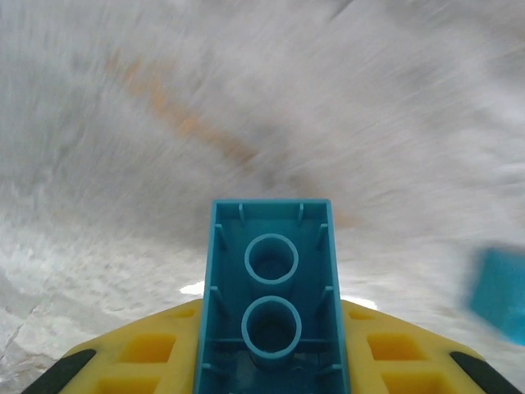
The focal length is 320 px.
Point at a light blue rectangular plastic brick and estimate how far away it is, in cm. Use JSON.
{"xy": [272, 336], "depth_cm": 10.0}
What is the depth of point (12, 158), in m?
0.134
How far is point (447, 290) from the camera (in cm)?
14.9
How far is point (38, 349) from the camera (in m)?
0.147
